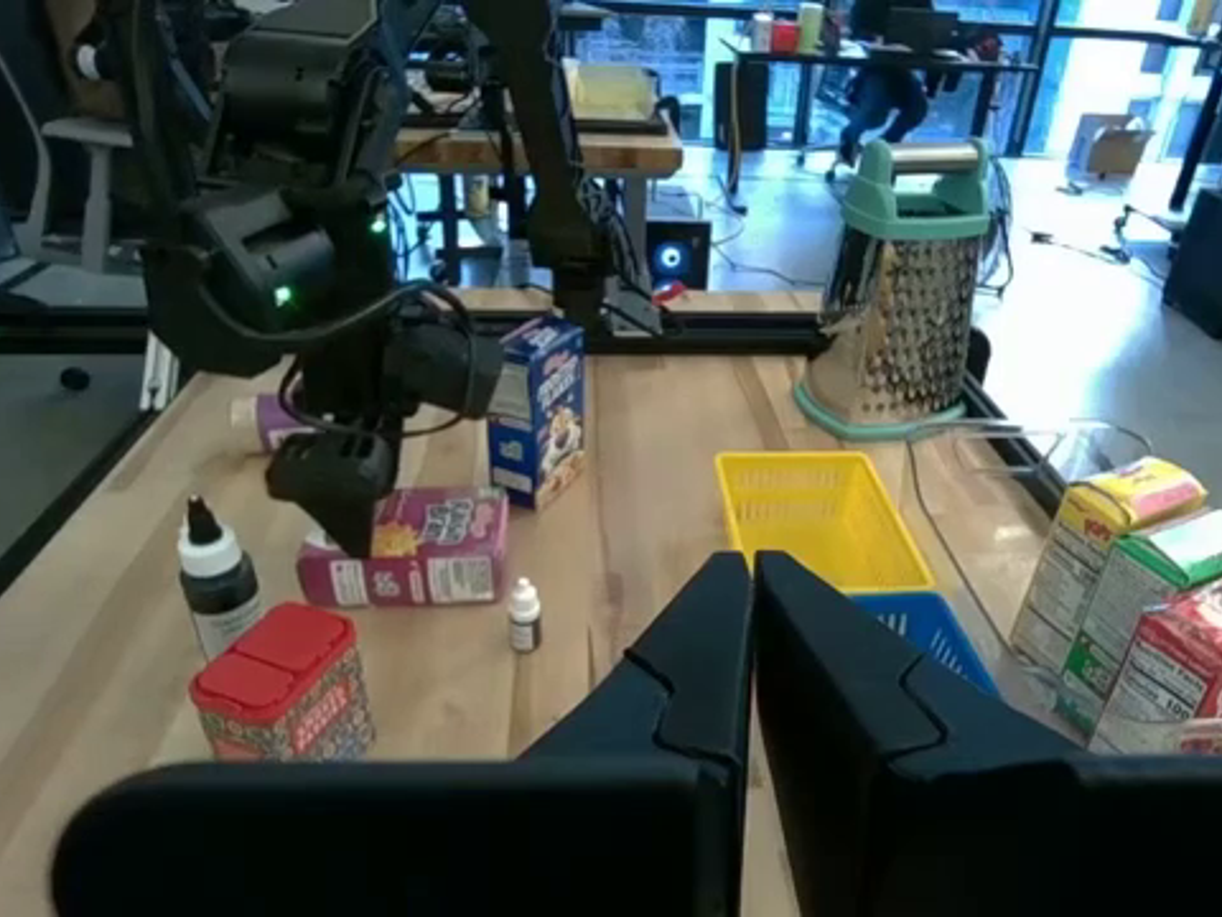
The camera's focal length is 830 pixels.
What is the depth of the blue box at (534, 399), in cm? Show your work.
Actual size: about 13.8 cm
Endpoints: (534, 319), (534, 508)
Apparent size = 508 - 319 = 189 px
Depth = focal length * actual size / apparent size = 830 * 13.8 / 189 = 60.6 cm
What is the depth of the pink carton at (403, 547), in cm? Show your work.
Actual size: about 12.5 cm
Endpoints: (300, 551), (504, 544)
Apparent size = sqrt((504 - 300)^2 + (551 - 544)^2) = 204 px
Depth = focal length * actual size / apparent size = 830 * 12.5 / 204 = 50.9 cm
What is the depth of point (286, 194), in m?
0.384
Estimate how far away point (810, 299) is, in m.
0.977
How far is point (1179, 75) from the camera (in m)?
3.905
